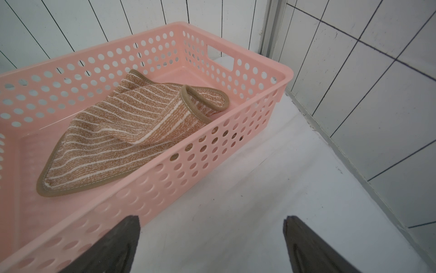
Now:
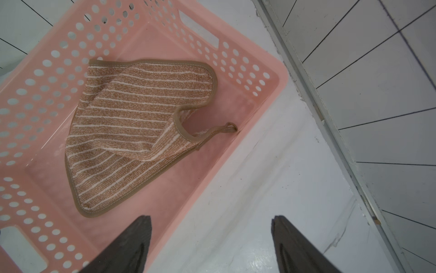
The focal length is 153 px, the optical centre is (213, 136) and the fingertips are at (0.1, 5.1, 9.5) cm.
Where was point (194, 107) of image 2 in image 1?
[203, 101]
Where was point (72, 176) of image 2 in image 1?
[58, 150]
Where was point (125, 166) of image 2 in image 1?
[115, 152]
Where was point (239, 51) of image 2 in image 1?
[250, 63]
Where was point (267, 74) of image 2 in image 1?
[274, 77]
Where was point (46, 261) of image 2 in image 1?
out of view
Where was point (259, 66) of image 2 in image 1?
[266, 72]
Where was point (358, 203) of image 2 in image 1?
out of view
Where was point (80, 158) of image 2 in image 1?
[78, 132]
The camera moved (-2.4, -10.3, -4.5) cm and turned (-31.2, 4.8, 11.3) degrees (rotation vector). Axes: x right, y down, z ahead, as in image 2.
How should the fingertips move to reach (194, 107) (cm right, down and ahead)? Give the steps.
In image 1: (203, 101)
Lens distortion: small
Without the rotation = (203, 101) rotated by (31.2, -4.8, -11.3) degrees = (164, -7)
Parallax in y = -7 - 107 = -114 px
Pixels from centre = -7 - 136 = -143 px
Depth = (focal length × move down - pixels from centre × move ahead) / parallax = (153 × (-10.3) - (-143) × (-4.5)) / (-114) = (-1575.9 - 643.5) / (-114) = -2219.4 / (-114) = 19.5 cm
Right of the camera ≈ -2.3 cm
Down from the camera ≈ -3.4 cm
From the fingertips = (right, down, depth) - fingertips = (-2.3, -3.4, 19.5) - (0.1, 5.1, 9.5) = (-2.4, -8.5, 10.0) cm
Between the fingers? no
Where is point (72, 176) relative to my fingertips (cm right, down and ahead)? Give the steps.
In image 1: (58, 150)
Lens distortion: small
Without the rotation = (58, 150) rotated by (31.2, -4.8, -11.3) degrees = (19, 98)
Parallax in y = 98 - 176 = -78 px
Pixels from centre = 98 - 136 = -38 px
Depth = (focal length × move down - pixels from centre × move ahead) / parallax = (153 × (-10.3) - (-38) × (-4.5)) / (-78) = (-1575.9 - 171) / (-78) = -1746.9 / (-78) = 22.4 cm
Right of the camera ≈ -20.6 cm
Down from the camera ≈ 5.4 cm
From the fingertips = (right, down, depth) - fingertips = (-20.6, 5.4, 22.4) - (0.1, 5.1, 9.5) = (-20.7, 0.3, 12.9) cm
Between the fingers? no
